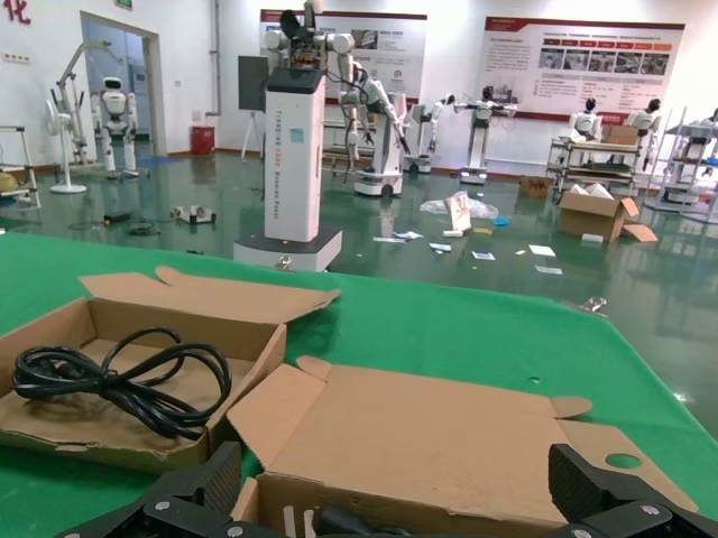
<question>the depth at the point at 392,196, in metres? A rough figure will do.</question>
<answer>5.79 metres</answer>
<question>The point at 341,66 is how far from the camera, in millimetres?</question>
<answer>2636 millimetres</answer>
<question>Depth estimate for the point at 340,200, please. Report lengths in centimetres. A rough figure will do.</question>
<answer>536 centimetres</answer>
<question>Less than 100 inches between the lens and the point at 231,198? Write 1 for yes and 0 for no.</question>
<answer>0</answer>
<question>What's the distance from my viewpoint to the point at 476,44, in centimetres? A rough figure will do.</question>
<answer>651 centimetres</answer>
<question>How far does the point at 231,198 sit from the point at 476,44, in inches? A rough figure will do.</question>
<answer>172 inches</answer>
